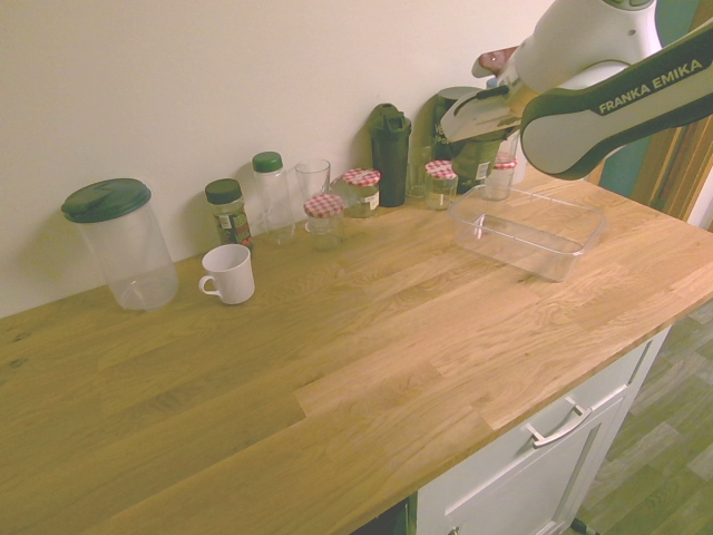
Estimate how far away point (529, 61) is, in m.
0.527
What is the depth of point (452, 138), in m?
0.637
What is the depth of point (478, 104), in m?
0.582
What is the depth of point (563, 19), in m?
0.464
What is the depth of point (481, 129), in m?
0.642
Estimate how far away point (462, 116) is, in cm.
59.6
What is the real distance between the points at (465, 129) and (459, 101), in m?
0.041
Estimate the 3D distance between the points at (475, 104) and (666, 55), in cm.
25.4
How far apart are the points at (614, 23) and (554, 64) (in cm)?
7.2
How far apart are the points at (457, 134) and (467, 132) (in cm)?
1.7
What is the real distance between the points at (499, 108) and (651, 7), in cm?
19.1
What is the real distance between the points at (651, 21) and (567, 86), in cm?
9.8
